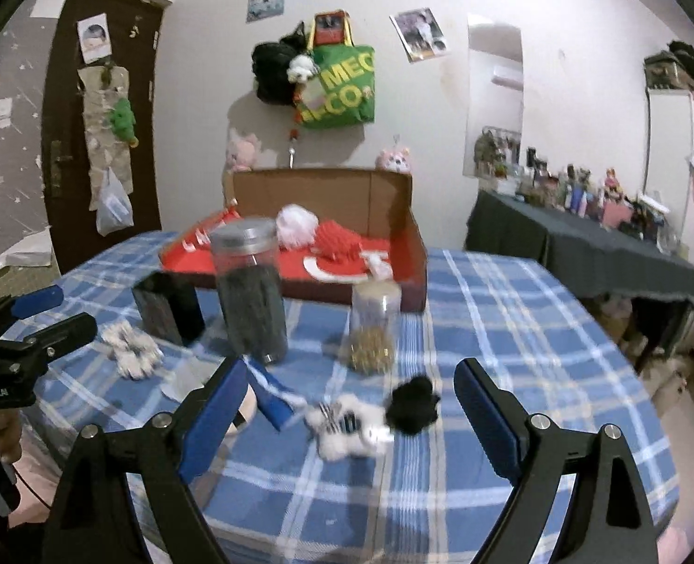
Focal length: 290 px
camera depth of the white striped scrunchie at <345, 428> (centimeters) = 18
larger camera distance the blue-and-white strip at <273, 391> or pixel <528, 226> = pixel <528, 226>
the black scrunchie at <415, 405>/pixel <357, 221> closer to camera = black scrunchie at <415, 405>
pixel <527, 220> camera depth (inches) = 30
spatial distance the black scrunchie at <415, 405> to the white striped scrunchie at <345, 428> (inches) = 2
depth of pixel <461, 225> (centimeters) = 135
